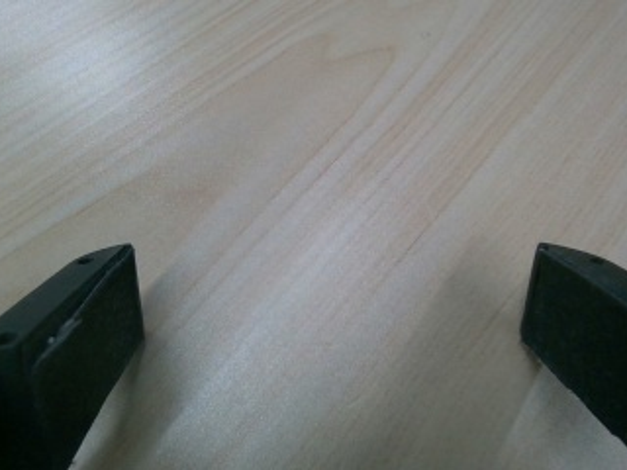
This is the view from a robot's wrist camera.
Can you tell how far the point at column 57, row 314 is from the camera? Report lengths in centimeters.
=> 6.2 centimeters
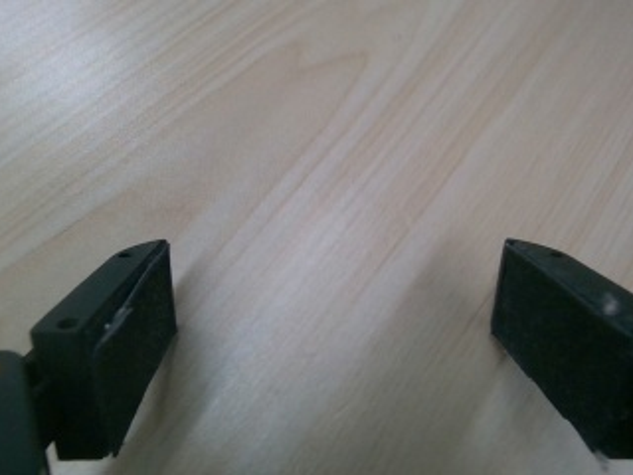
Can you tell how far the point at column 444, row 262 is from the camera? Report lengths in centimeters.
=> 11.8 centimeters
